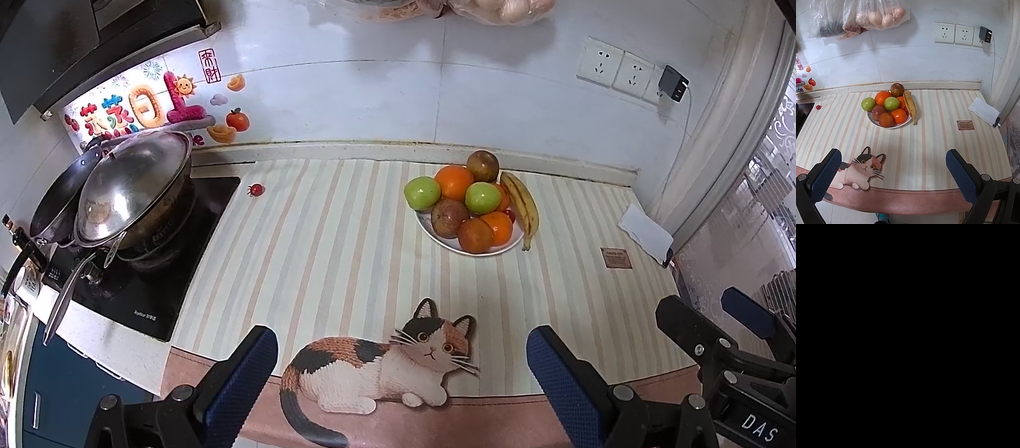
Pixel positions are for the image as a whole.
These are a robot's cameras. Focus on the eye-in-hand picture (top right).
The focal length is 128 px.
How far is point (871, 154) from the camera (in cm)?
44.4
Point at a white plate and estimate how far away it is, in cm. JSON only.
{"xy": [901, 125], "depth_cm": 47.2}
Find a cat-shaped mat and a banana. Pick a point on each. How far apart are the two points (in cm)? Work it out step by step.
Cat-shaped mat: at (861, 169), depth ~ 40.7 cm
Banana: at (911, 103), depth ~ 46.1 cm
Gap across the image ~ 29.1 cm
Depth gap = 46.1 - 40.7 = 5.4 cm
Total distance = sqrt(gap across the image**2 + depth gap**2) = sqrt(29.1**2 + 5.4**2) = 29.6 cm
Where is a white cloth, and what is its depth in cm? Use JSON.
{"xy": [983, 110], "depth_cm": 47.7}
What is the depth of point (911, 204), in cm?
31.1
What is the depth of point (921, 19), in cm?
38.6
